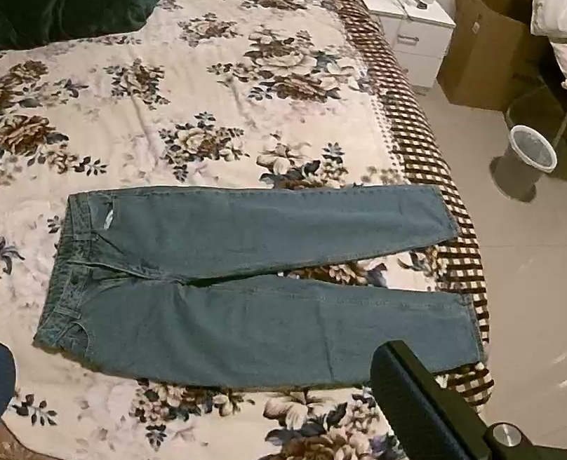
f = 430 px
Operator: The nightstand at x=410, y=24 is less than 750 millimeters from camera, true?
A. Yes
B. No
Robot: B
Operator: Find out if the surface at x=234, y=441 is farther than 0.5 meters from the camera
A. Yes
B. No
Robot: A
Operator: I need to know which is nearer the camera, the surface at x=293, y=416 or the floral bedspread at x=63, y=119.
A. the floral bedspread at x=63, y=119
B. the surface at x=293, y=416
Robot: B
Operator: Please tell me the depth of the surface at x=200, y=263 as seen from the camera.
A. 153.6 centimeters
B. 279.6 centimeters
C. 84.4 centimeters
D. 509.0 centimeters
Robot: C
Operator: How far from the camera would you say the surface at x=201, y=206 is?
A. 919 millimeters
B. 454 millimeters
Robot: A
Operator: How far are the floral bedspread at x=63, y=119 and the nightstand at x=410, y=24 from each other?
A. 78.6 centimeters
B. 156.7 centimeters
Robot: B
